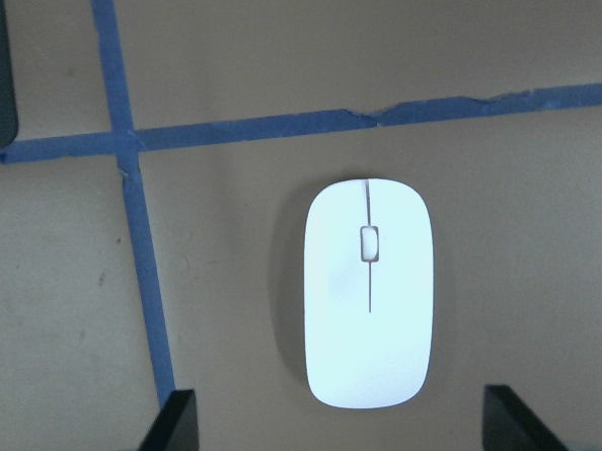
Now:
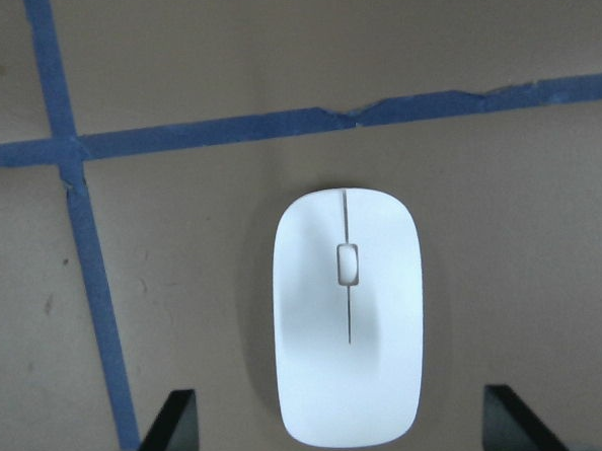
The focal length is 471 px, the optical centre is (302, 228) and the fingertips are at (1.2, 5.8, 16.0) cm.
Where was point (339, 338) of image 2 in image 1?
[360, 308]
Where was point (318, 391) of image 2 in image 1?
[341, 355]
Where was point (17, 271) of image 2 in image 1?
[75, 248]
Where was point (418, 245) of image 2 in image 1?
[430, 229]
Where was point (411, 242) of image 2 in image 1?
[425, 226]
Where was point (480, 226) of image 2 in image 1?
[483, 214]
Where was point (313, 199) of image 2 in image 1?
[340, 187]
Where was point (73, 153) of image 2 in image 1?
[130, 145]
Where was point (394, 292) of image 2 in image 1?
[409, 268]
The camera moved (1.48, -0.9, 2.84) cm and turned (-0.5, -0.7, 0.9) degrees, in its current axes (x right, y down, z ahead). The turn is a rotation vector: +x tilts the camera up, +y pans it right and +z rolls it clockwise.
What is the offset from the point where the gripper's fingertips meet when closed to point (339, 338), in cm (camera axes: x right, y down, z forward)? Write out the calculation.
Same point in image 1: (360, 308)
Lens distortion: small
With the camera's turn undone = (360, 308) rotated by (0.5, 0.7, -0.9) degrees = (367, 303)
Disparity in y = 303 - 338 = -35 px
Pixels from centre = 303 - 228 = 75 px
Depth = (focal length * move down - pixels from centre * move ahead) / disparity = (471 * (-0.9) - 75 * 2.84) / (-35) = (-423.9 - 213) / (-35) = -636.9 / (-35) = 18.2 cm
Right of the camera = (x - centre x) * depth / focal length = (339 - 302) * 18.2 / 471 = 1.4 cm
Down from the camera = (y - centre y) * depth / focal length = (338 - 228) * 18.2 / 471 = 4.3 cm
Offset = (right, down, depth) - fingertips = (1.4, 4.3, 18.2) - (1.2, 5.8, 16.0) = (0.2, -1.5, 2.2) cm
Between the fingers? no
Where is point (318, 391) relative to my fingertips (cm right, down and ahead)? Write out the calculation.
Same point in image 1: (341, 355)
Lens distortion: small
With the camera's turn undone = (341, 355) rotated by (0.5, 0.7, -0.9) degrees = (349, 350)
Disparity in y = 350 - 391 = -41 px
Pixels from centre = 350 - 228 = 122 px
Depth = (focal length * move down - pixels from centre * move ahead) / disparity = (471 * (-0.9) - 122 * 2.84) / (-41) = (-423.9 - 346.48) / (-41) = -770.38 / (-41) = 18.8 cm
Right of the camera = (x - centre x) * depth / focal length = (318 - 302) * 18.8 / 471 = 0.6 cm
Down from the camera = (y - centre y) * depth / focal length = (391 - 228) * 18.8 / 471 = 6.5 cm
Offset = (right, down, depth) - fingertips = (0.6, 6.5, 18.8) - (1.2, 5.8, 16.0) = (-0.6, 0.7, 2.8) cm
Between the fingers? no
